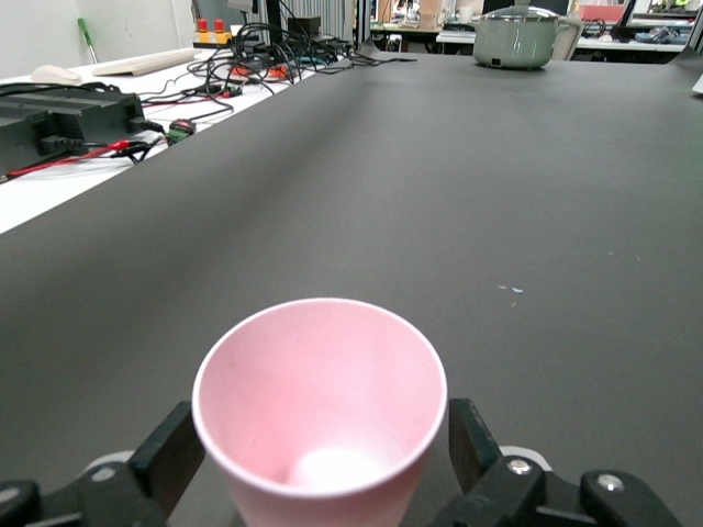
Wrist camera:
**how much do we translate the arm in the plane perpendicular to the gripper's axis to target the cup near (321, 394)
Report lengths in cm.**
Left: 0.3 centimetres / up: 1.0 centimetres

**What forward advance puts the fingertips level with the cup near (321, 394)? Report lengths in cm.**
0.9 centimetres

